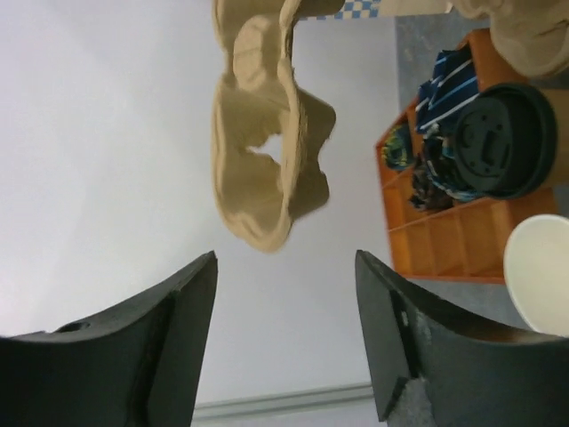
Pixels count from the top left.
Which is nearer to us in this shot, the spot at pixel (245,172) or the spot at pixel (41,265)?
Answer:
the spot at pixel (245,172)
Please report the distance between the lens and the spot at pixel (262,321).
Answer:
72.9cm
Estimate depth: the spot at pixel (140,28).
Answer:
63.9cm
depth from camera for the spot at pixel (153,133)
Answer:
66.3cm
